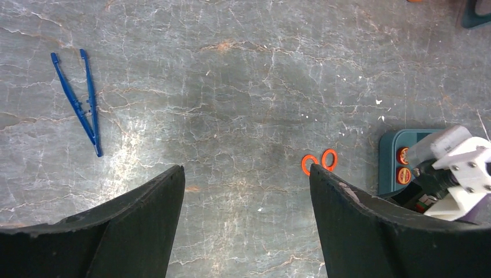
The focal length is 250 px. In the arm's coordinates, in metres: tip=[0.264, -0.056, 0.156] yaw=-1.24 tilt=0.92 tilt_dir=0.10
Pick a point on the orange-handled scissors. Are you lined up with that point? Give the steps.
Orange-handled scissors: at (309, 157)
Spot straight below the gripper: (210, 156)
Gap right in the picture ≈ 0.130 m
Gap up in the picture ≈ -0.004 m
Picture right, in the arm's axes = (cos(yaw), sin(yaw)) = (cos(-1.24), sin(-1.24)) = (0.325, -0.946)
Picture up, in the arm's axes = (-sin(yaw), cos(yaw)) = (0.946, 0.325)
Move = gap right × picture right + gap up × picture up = 0.130 × (0.325, -0.946) + (-0.004) × (0.946, 0.325) = (0.038, -0.124) m
New position = tip + move = (0.264, -0.056) + (0.038, -0.124) = (0.302, -0.180) m
Length of the move = √(0.038² + (-0.124)²) = 0.130 m
Lined up (within 0.02 m)? 0.130 ≥ 0.02, so no
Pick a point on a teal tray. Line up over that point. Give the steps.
Teal tray: at (392, 137)
Spot straight below the gripper: (210, 156)
Gap right in the picture ≈ 0.243 m
Gap up in the picture ≈ 0.021 m
Picture right, in the arm's axes = (cos(yaw), sin(yaw)) = (cos(-1.24), sin(-1.24)) = (0.325, -0.946)
Picture up, in the arm's axes = (-sin(yaw), cos(yaw)) = (0.946, 0.325)
Move = gap right × picture right + gap up × picture up = 0.243 × (0.325, -0.946) + 0.021 × (0.946, 0.325) = (0.099, -0.223) m
New position = tip + move = (0.264, -0.056) + (0.099, -0.223) = (0.363, -0.279) m
Length of the move = √(0.099² + (-0.223)²) = 0.244 m
Lined up before the move (within 0.02 m)? 0.244 ≥ 0.02, so no
